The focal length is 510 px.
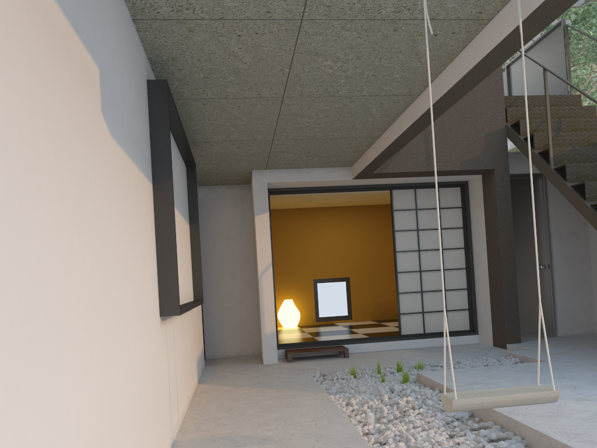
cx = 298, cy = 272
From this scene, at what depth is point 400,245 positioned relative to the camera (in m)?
6.47

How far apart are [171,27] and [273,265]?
3892 millimetres

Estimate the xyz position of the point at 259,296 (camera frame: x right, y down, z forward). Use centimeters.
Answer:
(-44, 27, 578)

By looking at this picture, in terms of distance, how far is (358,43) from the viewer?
283 cm

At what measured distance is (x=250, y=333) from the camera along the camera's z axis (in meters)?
6.57

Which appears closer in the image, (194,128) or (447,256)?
(194,128)

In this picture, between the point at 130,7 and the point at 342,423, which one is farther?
the point at 342,423

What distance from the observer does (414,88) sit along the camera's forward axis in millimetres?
3560

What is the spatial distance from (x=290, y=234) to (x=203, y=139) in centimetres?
461

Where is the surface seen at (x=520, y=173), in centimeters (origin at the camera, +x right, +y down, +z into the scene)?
(268, -119, 620)

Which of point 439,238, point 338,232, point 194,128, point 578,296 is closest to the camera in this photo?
point 439,238

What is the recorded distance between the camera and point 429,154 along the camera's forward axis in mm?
5728

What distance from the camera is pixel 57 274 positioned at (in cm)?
123

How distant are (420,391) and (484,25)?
99.3 inches

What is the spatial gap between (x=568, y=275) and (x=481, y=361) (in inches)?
81.5

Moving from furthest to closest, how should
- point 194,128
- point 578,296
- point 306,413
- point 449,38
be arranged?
1. point 578,296
2. point 194,128
3. point 306,413
4. point 449,38

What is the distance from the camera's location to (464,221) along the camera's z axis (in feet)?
21.5

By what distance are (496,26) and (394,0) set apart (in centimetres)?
59

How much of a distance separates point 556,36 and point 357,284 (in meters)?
4.69

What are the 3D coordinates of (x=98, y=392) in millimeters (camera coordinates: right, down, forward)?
(-588, 351, 1510)

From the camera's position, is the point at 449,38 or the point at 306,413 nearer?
the point at 449,38

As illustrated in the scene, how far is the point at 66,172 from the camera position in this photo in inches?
52.5

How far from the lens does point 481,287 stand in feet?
20.7
